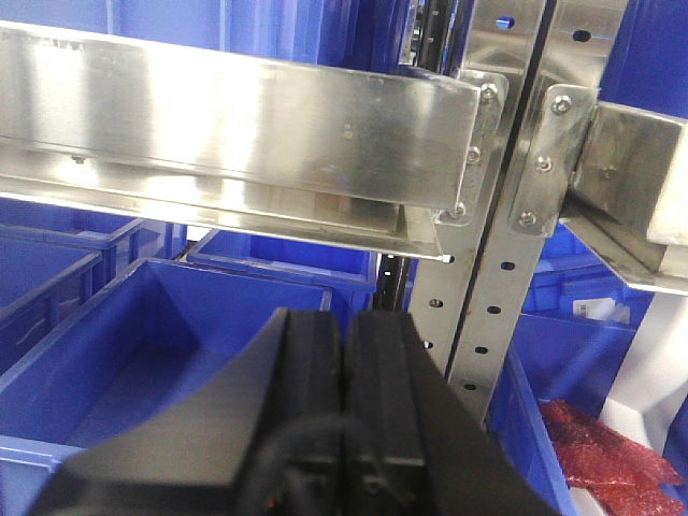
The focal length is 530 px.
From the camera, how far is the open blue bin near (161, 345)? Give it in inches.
Approximately 36.8 in
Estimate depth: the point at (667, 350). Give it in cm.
Approximately 86.5 cm
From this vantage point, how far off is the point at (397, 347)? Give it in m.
Approximately 0.097 m
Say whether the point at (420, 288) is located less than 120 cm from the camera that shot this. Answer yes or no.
Yes
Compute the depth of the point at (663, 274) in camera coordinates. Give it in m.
Approximately 0.329 m
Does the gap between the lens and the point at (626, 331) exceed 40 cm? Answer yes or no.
Yes
